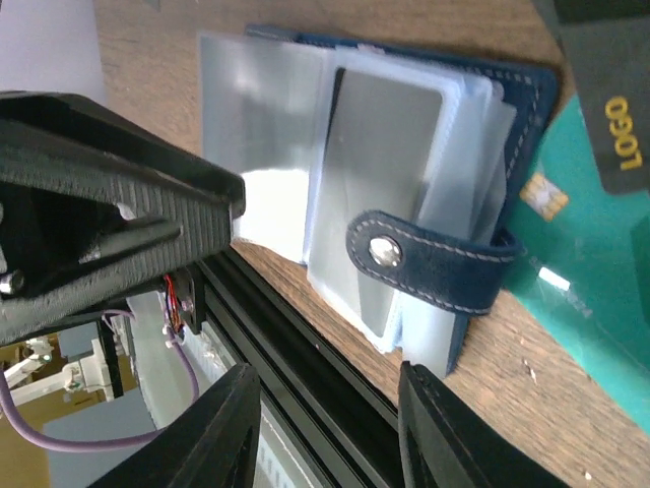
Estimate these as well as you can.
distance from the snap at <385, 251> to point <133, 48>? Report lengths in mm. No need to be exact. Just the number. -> 391
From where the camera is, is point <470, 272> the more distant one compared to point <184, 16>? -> no
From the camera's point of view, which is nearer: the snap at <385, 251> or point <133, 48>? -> snap at <385, 251>
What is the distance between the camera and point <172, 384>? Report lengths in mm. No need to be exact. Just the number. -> 557
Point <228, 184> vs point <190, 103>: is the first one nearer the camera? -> yes
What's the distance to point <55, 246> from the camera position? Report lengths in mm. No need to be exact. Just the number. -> 131
